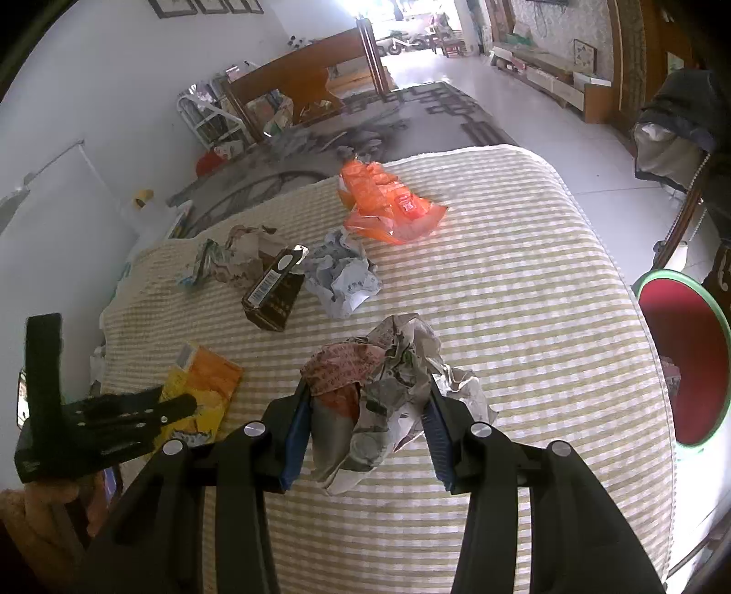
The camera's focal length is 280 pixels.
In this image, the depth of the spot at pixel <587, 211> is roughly 99.7 cm.
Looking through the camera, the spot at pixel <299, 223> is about 33.1 cm away.
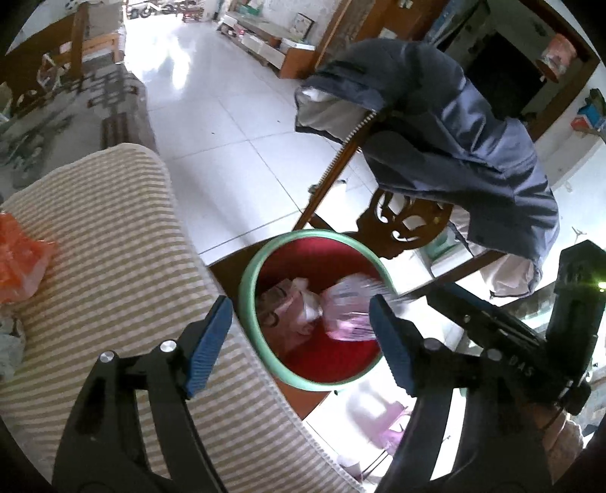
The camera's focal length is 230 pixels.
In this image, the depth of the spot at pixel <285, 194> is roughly 125.1 cm.
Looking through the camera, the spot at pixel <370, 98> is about 34.4 cm away.
